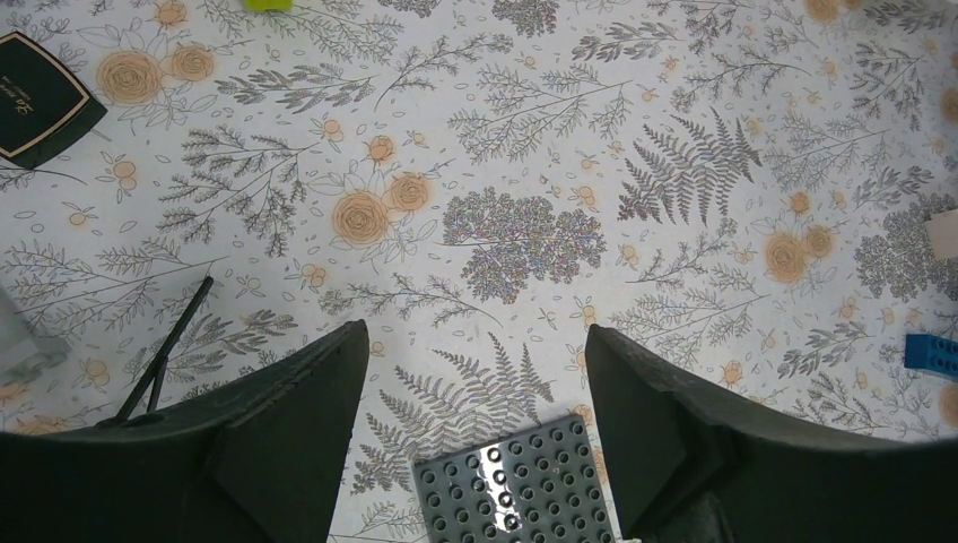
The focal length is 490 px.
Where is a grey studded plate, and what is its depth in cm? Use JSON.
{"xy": [510, 491], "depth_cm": 34.2}
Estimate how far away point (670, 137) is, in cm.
41.9
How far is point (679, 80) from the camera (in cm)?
42.9
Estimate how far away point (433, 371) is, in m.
0.350
